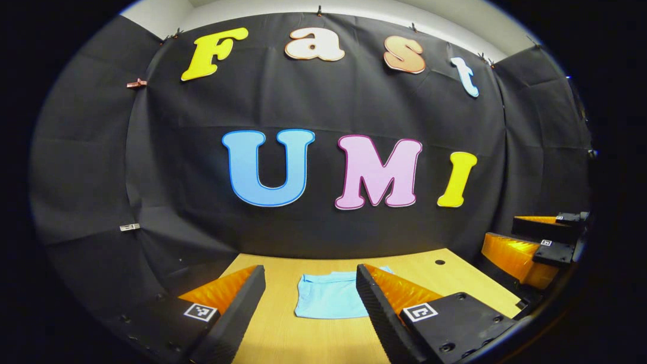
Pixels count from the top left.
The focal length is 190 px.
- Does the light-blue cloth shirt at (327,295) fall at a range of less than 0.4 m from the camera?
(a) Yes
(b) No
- b
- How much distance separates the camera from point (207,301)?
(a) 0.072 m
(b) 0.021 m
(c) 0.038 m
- a
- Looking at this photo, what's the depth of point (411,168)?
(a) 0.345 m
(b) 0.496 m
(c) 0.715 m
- c
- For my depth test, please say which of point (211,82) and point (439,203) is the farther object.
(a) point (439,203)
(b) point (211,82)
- a
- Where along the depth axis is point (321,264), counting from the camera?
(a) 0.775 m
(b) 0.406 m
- a
